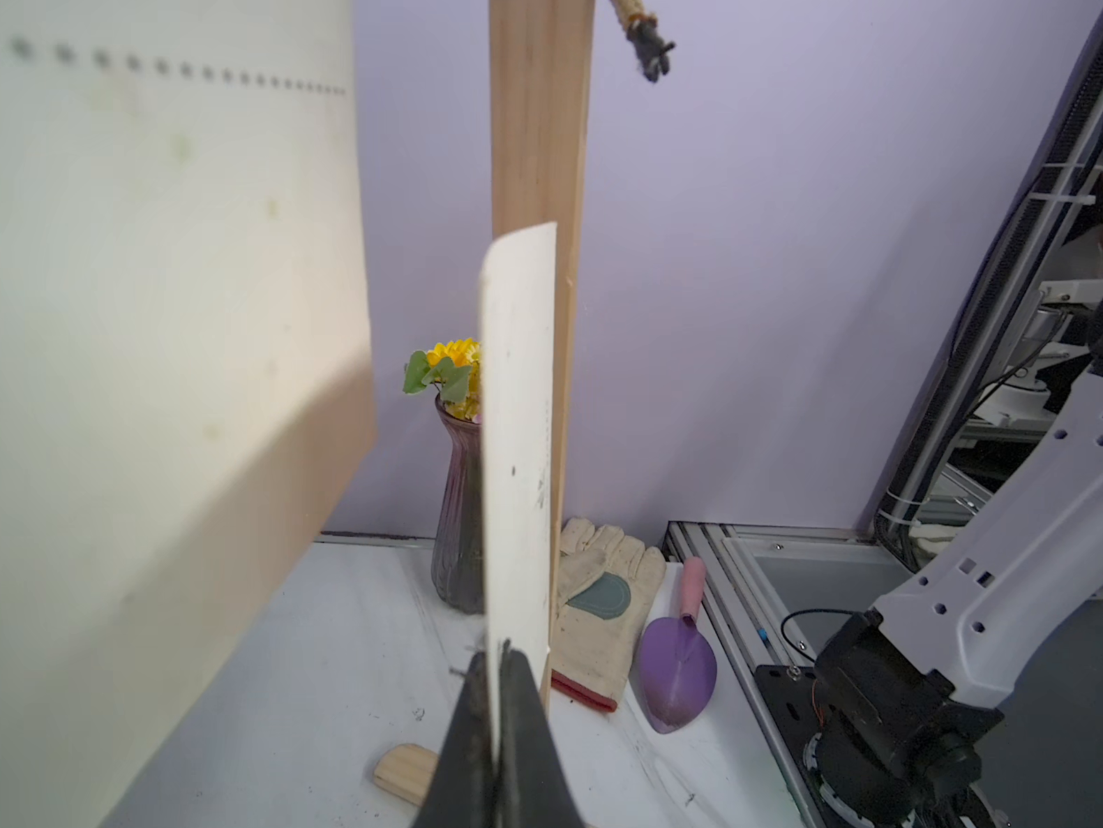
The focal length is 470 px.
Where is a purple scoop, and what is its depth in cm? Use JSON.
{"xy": [675, 655], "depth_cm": 44.5}
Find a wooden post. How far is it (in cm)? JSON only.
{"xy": [540, 30], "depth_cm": 12.9}
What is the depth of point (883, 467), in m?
0.633
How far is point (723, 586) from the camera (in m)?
0.566
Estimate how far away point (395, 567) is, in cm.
55.0
